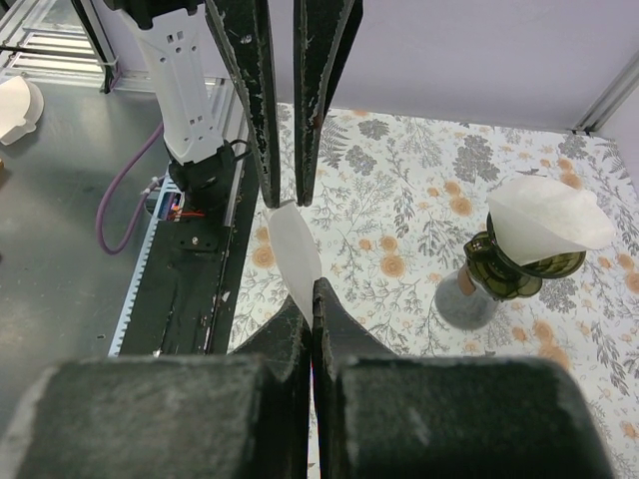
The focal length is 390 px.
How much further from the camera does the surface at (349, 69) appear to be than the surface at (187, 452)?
29.9 in
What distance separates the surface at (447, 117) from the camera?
34.5 in
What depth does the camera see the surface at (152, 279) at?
22.8 in
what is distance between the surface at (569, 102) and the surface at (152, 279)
35.0 in
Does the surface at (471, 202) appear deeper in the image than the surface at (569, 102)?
No
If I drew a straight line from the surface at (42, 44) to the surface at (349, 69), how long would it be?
26.2 in
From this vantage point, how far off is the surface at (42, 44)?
32.9 in
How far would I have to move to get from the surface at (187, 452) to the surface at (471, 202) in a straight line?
28.8 in
